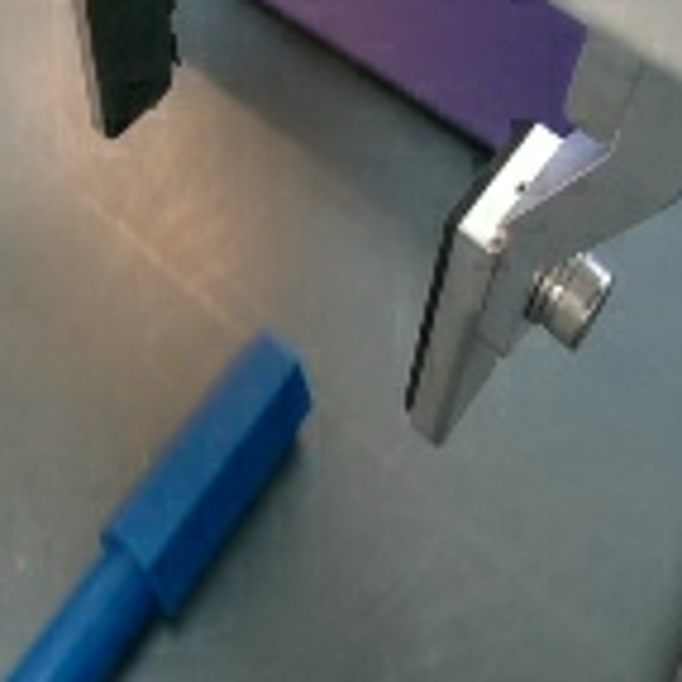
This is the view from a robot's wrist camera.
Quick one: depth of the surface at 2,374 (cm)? 19.3 cm
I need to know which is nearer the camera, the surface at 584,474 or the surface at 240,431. the surface at 240,431
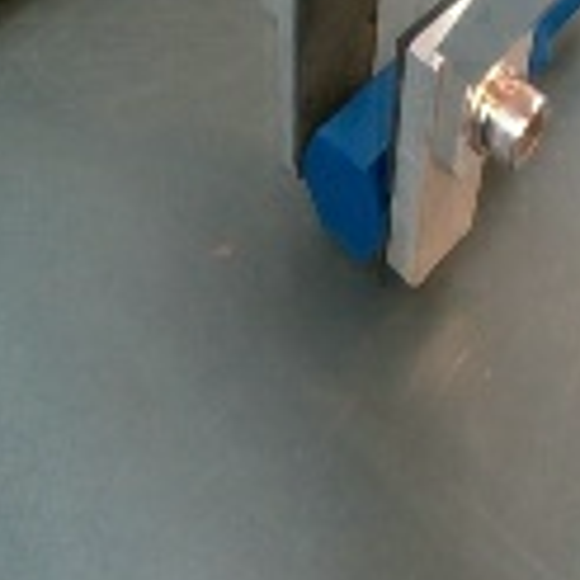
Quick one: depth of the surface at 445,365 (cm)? 14.4 cm
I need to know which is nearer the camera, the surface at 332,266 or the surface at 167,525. the surface at 167,525
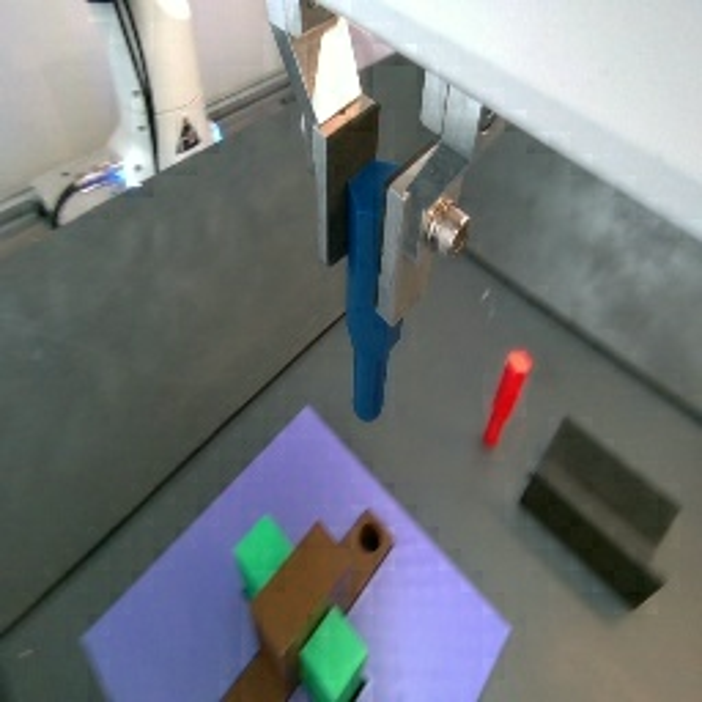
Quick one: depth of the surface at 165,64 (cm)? 52.7 cm
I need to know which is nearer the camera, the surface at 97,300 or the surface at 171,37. the surface at 97,300
